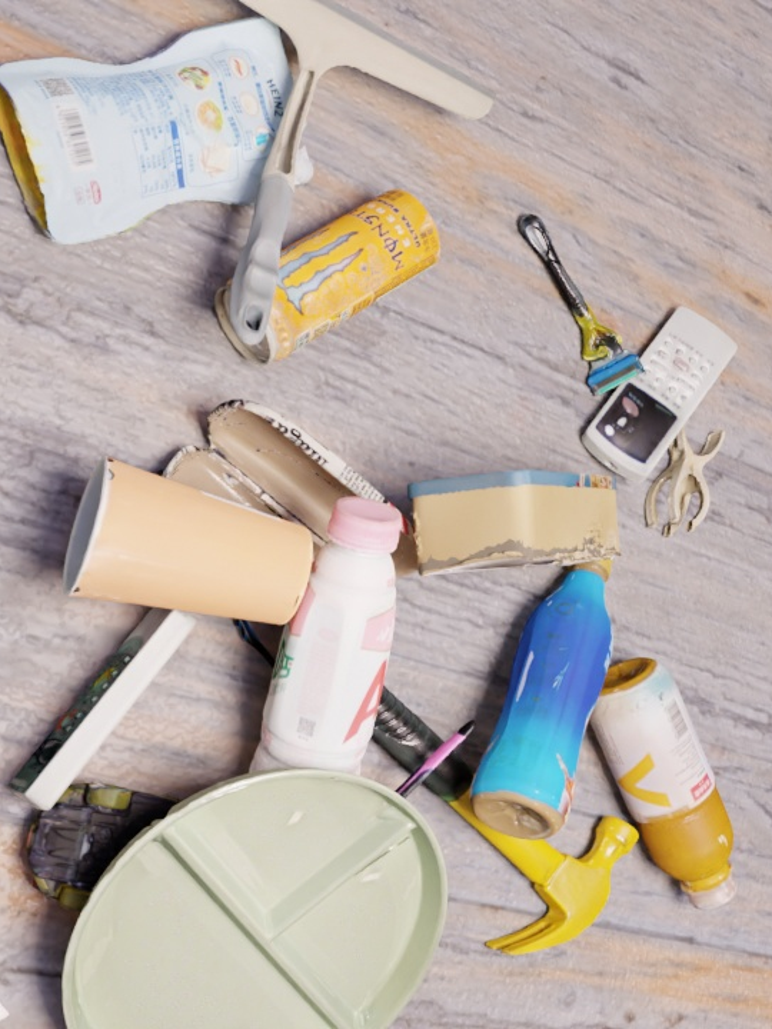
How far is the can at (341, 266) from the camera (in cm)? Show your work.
Edge pixels: (228, 339), (428, 212)
True span ≈ 15.2 cm
Span in the image = √((428 − 228)² + (339 − 212)²) = 237 px
Focal length ≈ 1310 px
Depth = focal length × true span / span in the image = 1310 × 15.2 / 237 = 84.0 cm
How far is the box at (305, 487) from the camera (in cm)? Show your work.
Edge pixels: (172, 458), (417, 567)
True span ≈ 16.4 cm
Span in the image = √((417 − 172)² + (567 − 458)²) = 268 px
Depth = focal length × true span / span in the image = 1310 × 16.4 / 268 = 80.2 cm
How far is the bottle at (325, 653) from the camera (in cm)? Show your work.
Edge pixels: (373, 500), (306, 769)
True span ≈ 16.3 cm
Span in the image = √((373 − 306)² + (769 − 500)²) = 277 px
Depth = focal length × true span / span in the image = 1310 × 16.3 / 277 = 77.1 cm
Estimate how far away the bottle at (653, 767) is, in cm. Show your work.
Edge pixels: (616, 662), (720, 906)
True span ≈ 19.4 cm
Span in the image = √((720 − 616)² + (906 − 662)²) = 265 px
Depth = focal length × true span / span in the image = 1310 × 19.4 / 265 = 95.9 cm
